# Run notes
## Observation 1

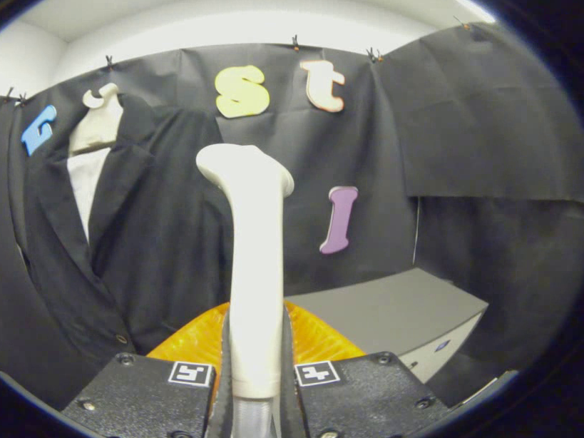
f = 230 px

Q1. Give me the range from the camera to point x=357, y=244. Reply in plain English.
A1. Its depth is about 933 mm.

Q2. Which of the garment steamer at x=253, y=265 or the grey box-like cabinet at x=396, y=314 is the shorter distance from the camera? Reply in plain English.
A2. The garment steamer, by the look of it.

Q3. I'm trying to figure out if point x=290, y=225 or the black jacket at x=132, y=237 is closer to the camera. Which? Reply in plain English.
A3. It's the black jacket at x=132, y=237.

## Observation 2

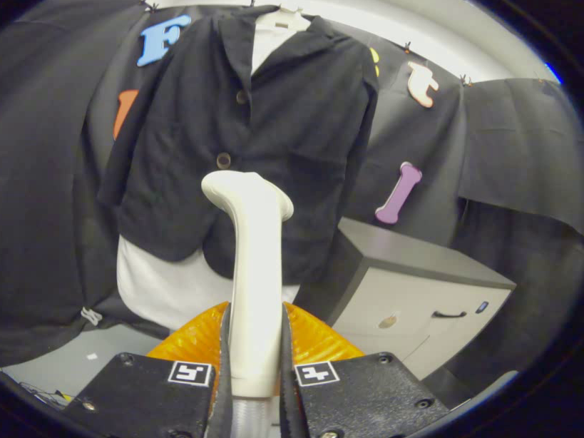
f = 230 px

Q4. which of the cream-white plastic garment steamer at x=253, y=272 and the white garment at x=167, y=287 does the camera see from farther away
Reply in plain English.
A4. Farther: the white garment

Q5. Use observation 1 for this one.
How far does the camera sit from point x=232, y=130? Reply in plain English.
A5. The camera is 705 mm from point x=232, y=130.

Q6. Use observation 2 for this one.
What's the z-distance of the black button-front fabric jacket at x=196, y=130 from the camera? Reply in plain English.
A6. Around 308 mm.

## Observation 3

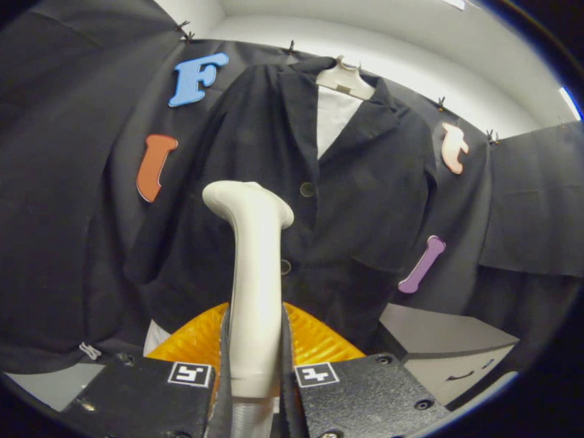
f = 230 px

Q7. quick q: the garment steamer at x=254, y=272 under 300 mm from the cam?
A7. yes

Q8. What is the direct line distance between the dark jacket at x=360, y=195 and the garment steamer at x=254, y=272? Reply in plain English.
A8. About 232 mm apart.

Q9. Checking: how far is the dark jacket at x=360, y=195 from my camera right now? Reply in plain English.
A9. Maybe 312 mm.

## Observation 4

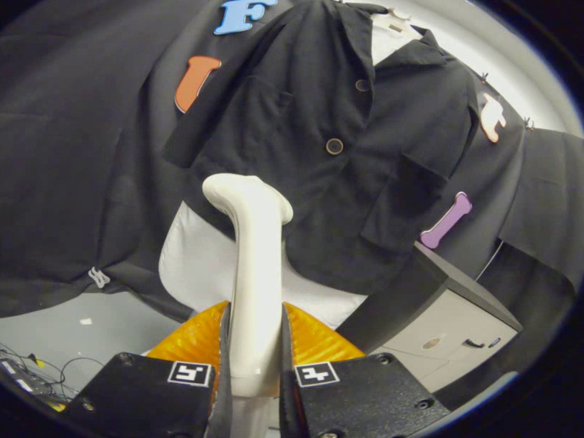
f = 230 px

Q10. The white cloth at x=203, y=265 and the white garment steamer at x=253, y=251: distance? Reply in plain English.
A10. About 218 mm, straight-line.

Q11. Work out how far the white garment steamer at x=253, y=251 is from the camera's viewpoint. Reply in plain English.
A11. Roughly 134 mm.

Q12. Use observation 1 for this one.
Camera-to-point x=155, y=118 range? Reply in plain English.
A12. Looks like 277 mm.

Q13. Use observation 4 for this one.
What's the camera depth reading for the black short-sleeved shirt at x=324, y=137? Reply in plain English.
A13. Roughly 282 mm from the viewpoint.

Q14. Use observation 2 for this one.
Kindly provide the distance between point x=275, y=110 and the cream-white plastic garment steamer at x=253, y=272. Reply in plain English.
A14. Somewhere around 294 mm.

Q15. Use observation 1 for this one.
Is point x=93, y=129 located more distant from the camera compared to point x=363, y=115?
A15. no

